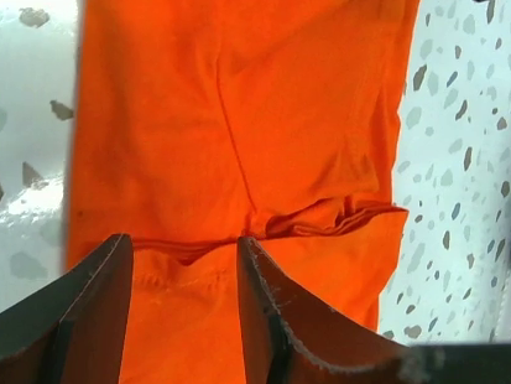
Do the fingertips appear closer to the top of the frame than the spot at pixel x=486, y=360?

Yes.

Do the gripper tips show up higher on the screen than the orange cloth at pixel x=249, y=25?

No.

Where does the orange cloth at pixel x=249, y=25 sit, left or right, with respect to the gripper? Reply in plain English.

In this image, the orange cloth at pixel x=249, y=25 sits on the gripper's right.

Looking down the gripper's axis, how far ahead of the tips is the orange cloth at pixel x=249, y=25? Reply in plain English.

The orange cloth at pixel x=249, y=25 lies ahead of the gripper tips, along the gripper axis, by 11.3 cm.

